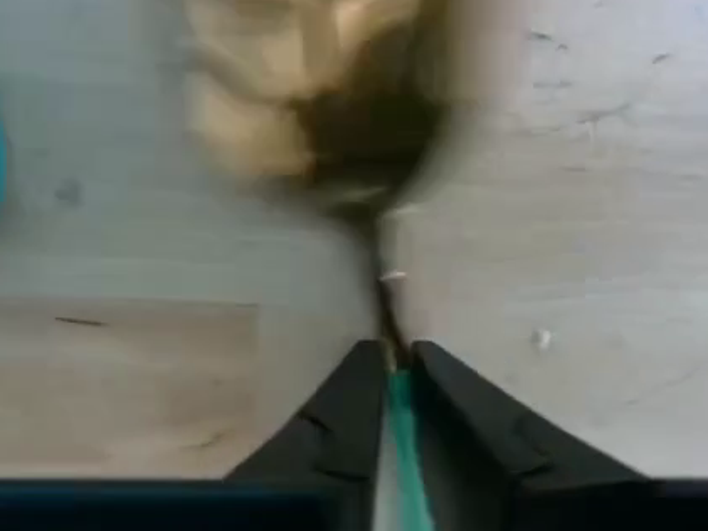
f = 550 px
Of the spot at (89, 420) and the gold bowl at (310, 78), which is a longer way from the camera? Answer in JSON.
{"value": "spot at (89, 420)"}
